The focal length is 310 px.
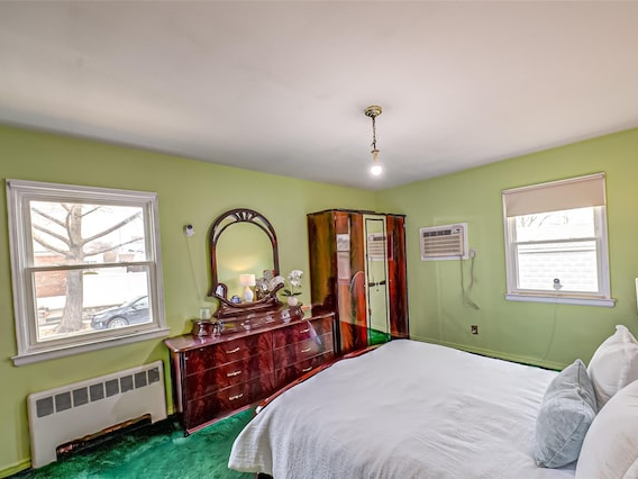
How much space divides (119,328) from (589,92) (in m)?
3.97

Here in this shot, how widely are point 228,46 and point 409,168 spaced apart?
2.74 m

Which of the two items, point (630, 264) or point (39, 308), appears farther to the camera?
point (630, 264)

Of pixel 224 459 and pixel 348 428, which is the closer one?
pixel 348 428

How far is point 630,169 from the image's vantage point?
281 cm

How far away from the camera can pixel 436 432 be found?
1.43m

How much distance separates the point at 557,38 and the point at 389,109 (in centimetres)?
96

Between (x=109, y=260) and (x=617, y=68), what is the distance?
3.82 metres

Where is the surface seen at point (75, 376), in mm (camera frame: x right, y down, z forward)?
(-1900, 1066, 2438)

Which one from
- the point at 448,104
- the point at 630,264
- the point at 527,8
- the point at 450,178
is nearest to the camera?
the point at 527,8

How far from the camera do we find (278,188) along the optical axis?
3.87m

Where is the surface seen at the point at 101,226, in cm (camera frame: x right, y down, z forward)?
(-185, -11, 266)

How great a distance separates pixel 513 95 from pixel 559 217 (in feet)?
6.36

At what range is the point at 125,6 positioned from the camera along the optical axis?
122 cm

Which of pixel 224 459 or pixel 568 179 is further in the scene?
pixel 568 179

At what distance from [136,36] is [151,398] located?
8.89 ft

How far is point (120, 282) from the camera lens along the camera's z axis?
273cm

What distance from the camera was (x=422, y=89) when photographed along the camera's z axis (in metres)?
1.93

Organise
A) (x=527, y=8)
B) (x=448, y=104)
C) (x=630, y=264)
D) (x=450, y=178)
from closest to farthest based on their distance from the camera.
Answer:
1. (x=527, y=8)
2. (x=448, y=104)
3. (x=630, y=264)
4. (x=450, y=178)

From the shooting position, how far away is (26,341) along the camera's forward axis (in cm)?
226

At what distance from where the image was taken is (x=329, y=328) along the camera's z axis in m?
3.79

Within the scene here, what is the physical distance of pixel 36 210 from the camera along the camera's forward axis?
7.81 feet

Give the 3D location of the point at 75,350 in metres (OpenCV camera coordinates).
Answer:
(-1.89, 0.86, 2.43)
